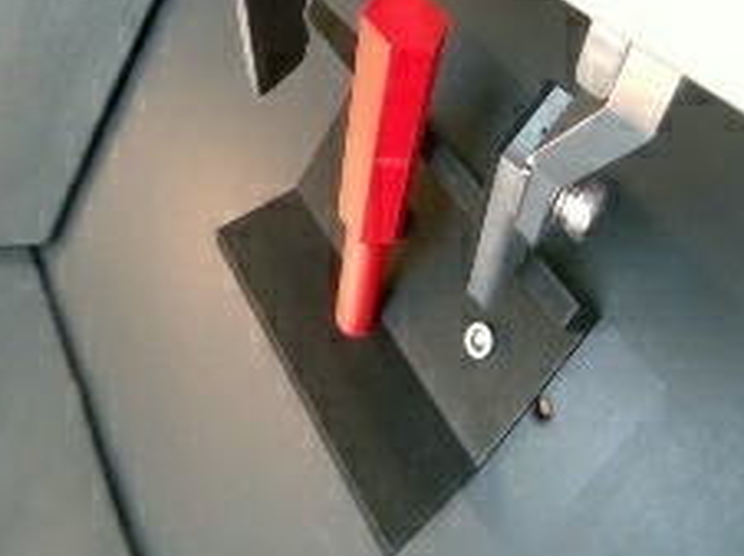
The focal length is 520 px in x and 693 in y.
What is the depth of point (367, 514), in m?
0.172
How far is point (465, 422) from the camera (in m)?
0.186
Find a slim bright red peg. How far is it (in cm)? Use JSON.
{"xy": [399, 31], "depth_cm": 12.6}
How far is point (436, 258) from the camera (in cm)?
19.7
